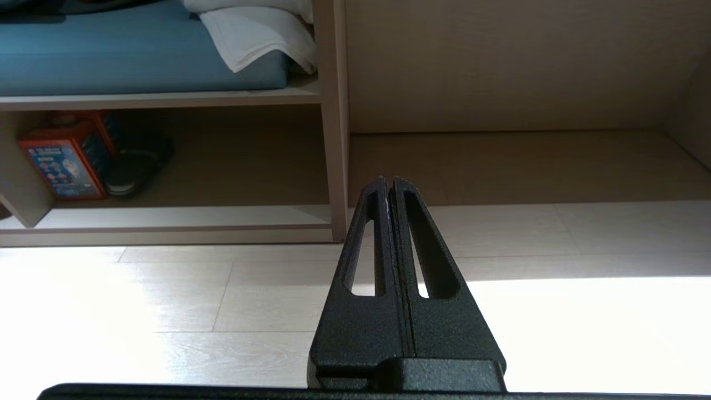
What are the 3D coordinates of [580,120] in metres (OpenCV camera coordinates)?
(0.801, -0.293, 1.290)

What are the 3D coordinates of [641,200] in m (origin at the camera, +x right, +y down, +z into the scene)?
(0.834, -0.005, 1.055)

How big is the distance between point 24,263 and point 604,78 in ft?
5.92

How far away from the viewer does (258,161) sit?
1109 mm

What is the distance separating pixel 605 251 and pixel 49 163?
1453 millimetres

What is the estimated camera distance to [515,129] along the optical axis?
1.32m

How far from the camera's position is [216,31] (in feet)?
2.15

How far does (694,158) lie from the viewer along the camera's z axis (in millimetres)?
1192

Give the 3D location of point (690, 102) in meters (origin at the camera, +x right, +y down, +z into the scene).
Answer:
(1.117, -0.335, 1.209)

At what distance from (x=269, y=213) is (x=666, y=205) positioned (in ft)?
3.70

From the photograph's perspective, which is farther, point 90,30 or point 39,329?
point 39,329

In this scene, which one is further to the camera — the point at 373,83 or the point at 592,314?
the point at 373,83

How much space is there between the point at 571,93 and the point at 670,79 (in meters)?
0.31

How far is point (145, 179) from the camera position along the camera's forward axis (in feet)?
3.36

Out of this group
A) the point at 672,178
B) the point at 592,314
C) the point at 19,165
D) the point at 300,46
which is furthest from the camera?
the point at 672,178

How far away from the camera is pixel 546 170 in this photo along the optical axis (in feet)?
3.82

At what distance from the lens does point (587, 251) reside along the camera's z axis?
92.8cm

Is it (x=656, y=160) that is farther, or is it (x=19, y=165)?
(x=656, y=160)

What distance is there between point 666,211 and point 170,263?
1373mm

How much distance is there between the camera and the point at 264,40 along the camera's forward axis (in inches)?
25.46

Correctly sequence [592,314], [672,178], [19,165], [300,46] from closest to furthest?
1. [300,46]
2. [592,314]
3. [19,165]
4. [672,178]

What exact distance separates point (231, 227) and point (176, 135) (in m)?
0.50

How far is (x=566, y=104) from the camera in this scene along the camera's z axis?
1.25 metres
